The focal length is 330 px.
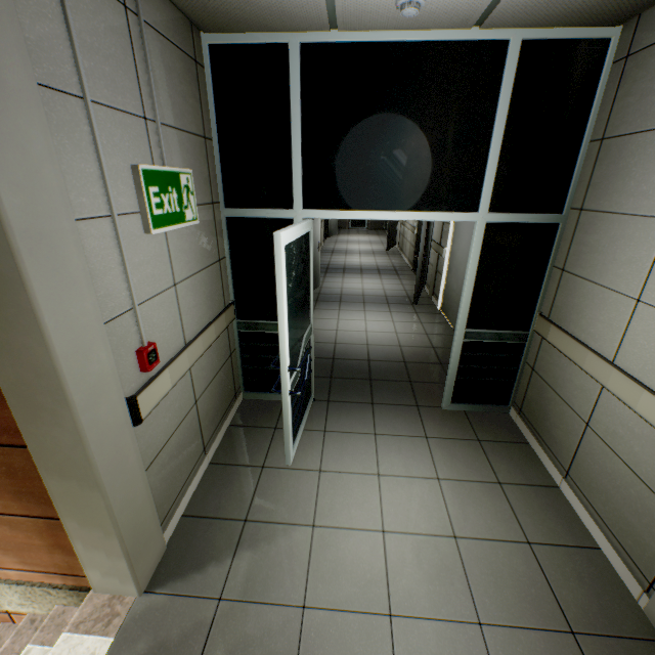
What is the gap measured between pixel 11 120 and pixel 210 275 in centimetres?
172

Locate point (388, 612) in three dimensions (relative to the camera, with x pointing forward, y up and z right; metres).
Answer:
(1.89, -1.65, 0.35)

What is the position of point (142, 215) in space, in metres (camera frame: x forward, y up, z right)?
(1.85, 0.63, -1.05)

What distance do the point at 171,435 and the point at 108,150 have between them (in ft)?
5.74

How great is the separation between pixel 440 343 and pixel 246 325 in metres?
3.16

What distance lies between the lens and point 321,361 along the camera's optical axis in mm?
4570

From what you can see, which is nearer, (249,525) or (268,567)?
(268,567)

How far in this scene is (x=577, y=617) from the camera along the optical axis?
188 centimetres

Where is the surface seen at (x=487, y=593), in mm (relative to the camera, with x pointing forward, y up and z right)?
(1989, -1613, 973)

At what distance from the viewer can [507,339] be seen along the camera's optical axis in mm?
3258

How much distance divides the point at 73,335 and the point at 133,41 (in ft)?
5.21

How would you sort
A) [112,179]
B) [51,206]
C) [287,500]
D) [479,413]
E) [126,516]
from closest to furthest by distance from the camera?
[51,206], [112,179], [126,516], [287,500], [479,413]

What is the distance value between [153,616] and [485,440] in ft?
9.54

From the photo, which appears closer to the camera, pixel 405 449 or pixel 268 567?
pixel 268 567

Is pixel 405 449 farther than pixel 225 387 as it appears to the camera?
No

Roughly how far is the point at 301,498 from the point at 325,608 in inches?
29.5

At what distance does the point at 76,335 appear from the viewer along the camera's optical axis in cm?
141

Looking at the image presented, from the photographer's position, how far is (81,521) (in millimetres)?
1706

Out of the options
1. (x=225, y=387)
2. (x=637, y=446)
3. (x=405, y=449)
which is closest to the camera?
(x=637, y=446)

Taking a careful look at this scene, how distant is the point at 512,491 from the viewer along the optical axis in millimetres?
2654

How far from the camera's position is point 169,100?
2.09 metres

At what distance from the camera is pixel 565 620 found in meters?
1.87

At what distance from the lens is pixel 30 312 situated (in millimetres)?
1232
